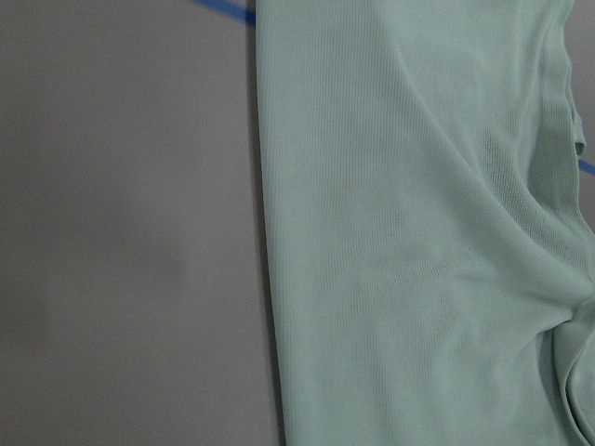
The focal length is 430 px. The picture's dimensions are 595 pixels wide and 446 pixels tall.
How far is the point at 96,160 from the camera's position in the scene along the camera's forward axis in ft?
0.696

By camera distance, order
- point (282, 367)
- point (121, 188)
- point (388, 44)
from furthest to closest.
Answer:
point (388, 44) → point (282, 367) → point (121, 188)

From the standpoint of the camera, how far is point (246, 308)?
9.66 inches

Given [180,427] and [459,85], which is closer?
[180,427]

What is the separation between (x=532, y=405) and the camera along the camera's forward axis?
363 millimetres

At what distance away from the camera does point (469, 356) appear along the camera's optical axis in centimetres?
32.8

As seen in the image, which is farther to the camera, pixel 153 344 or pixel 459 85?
pixel 459 85

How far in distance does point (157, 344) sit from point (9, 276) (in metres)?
0.074

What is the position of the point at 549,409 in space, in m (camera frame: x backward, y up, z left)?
(-0.375, -0.160, -0.220)

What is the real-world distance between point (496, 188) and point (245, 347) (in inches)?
9.57

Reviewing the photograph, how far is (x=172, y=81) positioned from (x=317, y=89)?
90 mm

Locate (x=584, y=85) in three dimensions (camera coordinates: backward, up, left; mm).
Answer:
(-441, 143, -294)

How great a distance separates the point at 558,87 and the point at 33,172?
0.434 m

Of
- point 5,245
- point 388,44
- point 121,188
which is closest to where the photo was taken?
point 5,245

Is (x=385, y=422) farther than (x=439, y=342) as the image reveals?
No

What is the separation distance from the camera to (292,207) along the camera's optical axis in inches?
10.24

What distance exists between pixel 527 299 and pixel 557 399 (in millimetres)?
98

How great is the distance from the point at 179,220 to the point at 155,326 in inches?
2.20

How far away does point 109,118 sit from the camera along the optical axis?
8.53 inches

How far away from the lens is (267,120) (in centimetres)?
25.6

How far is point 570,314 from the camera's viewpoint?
397 millimetres

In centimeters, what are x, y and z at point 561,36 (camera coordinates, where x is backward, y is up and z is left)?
(-42.7, 18.8, -26.1)

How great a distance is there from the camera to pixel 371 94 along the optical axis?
29.0 cm
